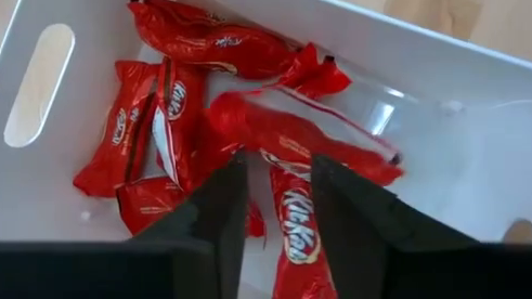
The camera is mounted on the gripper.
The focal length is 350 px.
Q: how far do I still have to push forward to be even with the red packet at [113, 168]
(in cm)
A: approximately 6.6 cm
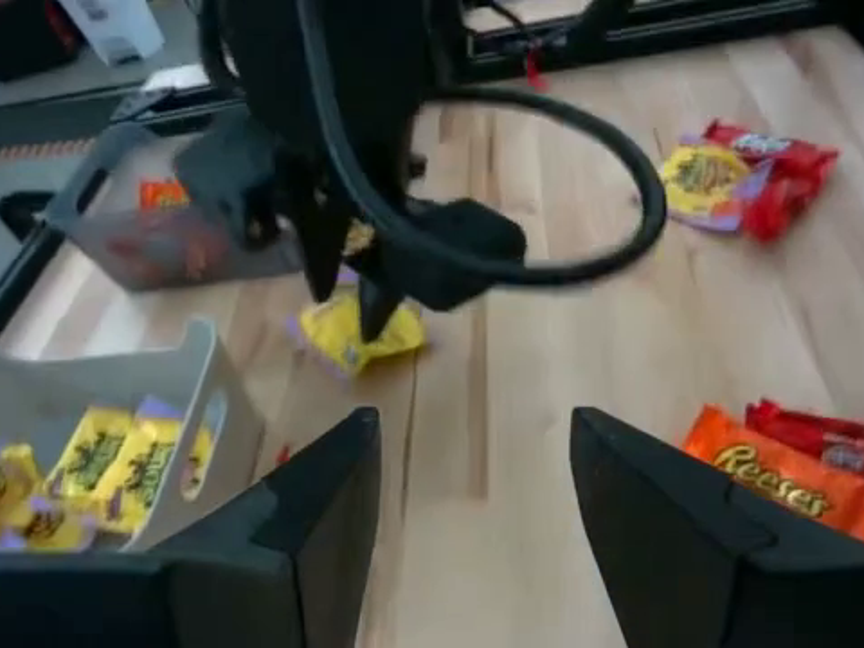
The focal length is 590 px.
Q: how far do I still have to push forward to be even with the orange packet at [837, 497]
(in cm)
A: approximately 10.8 cm
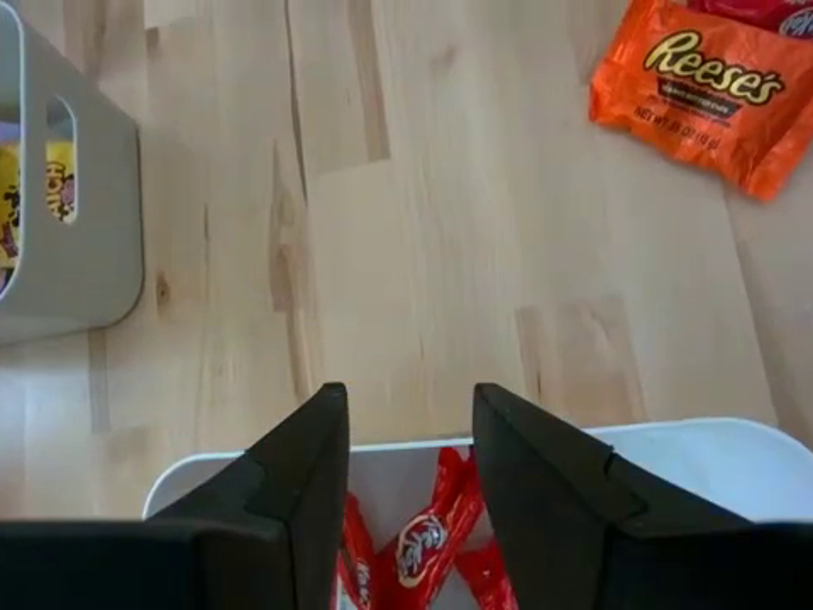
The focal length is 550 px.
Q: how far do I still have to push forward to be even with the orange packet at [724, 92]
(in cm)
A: approximately 12.1 cm
